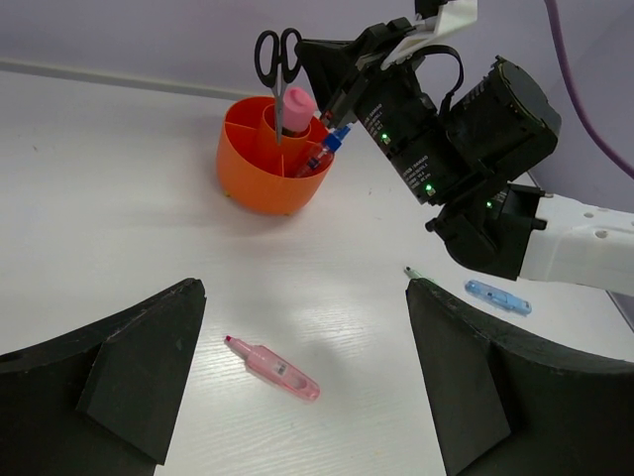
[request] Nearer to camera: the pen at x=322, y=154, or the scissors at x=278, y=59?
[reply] the scissors
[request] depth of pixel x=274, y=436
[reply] about 38.8 cm
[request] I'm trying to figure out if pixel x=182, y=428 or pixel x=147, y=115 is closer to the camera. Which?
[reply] pixel x=182, y=428
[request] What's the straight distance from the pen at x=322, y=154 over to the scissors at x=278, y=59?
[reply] about 13.4 cm
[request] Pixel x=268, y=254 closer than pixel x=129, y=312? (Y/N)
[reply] N
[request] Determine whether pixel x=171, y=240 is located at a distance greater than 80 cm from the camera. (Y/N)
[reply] N
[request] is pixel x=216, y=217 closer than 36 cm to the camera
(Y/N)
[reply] N
